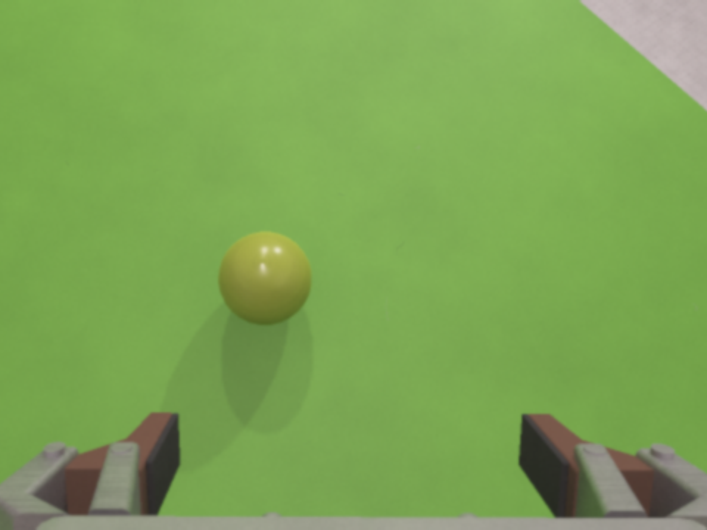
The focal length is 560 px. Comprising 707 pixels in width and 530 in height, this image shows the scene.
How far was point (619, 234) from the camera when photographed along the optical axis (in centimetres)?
28.1

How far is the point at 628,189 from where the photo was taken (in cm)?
29.1

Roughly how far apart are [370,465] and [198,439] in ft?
0.24

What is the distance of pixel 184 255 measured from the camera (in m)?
0.26

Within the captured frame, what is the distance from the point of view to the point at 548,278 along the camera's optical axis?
27.0cm

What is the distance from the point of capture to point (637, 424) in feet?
0.81

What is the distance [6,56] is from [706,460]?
390 millimetres

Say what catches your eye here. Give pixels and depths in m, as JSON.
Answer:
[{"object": "ball", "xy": [265, 278], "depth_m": 0.218}]

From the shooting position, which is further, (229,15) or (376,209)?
(229,15)

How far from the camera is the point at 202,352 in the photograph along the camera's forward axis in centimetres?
24.4

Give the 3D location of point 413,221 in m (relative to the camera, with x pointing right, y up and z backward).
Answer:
(0.028, 0.021, -0.275)

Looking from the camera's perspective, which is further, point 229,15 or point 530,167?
point 229,15

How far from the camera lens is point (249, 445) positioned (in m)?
0.23

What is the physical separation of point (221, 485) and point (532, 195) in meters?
0.20

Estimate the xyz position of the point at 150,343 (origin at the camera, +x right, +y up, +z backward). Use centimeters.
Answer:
(-9.0, -3.5, -24.3)

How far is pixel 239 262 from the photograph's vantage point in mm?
220

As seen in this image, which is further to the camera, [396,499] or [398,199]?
[398,199]
